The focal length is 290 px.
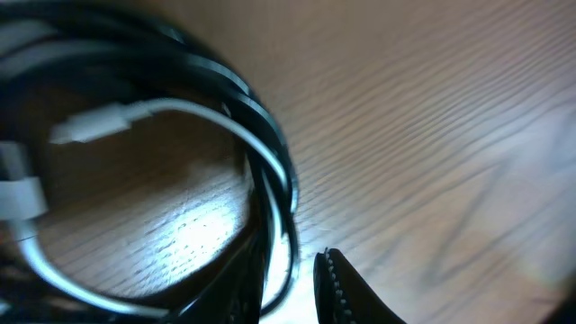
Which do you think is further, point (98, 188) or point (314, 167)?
point (314, 167)

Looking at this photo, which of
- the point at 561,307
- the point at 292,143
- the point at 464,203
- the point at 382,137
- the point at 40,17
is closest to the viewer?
the point at 40,17

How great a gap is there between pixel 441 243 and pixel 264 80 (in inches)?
6.30

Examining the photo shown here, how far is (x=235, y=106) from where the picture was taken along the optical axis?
0.117 metres

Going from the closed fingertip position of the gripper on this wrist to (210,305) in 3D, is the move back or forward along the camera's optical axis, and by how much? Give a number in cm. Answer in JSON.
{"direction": "back", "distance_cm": 3.4}

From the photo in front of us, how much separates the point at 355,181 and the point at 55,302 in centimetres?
13.9

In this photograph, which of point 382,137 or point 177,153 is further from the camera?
point 382,137

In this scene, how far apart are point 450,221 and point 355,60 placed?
0.128m

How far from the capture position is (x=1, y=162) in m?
0.094

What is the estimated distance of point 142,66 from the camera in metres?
0.102

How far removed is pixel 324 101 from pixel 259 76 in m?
0.034

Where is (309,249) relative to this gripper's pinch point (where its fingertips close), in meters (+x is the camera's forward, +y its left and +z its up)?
(0.058, -0.011, -0.012)

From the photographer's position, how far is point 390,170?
16.4 cm

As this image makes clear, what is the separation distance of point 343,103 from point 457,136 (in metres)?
0.087

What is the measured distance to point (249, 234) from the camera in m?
0.138

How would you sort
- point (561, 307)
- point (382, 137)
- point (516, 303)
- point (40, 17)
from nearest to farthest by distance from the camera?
point (40, 17) → point (382, 137) → point (516, 303) → point (561, 307)

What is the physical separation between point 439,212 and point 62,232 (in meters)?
0.198

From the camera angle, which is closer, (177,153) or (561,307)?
(177,153)

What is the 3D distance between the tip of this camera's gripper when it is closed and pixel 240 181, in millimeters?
48

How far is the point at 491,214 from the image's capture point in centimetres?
21.1

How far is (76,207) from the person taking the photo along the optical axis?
0.350 feet

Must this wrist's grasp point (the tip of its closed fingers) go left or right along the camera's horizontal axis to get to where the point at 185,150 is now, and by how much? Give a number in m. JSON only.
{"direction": "left", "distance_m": 0.041}

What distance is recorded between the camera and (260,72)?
0.406 ft

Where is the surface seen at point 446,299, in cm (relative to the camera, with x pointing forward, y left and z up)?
(21.1, -11.4, -10.0)

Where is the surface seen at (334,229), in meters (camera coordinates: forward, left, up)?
(0.157, -0.024, -0.036)

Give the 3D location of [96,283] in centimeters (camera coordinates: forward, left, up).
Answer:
(11.5, 7.7, -4.8)

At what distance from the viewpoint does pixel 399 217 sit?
0.572 feet
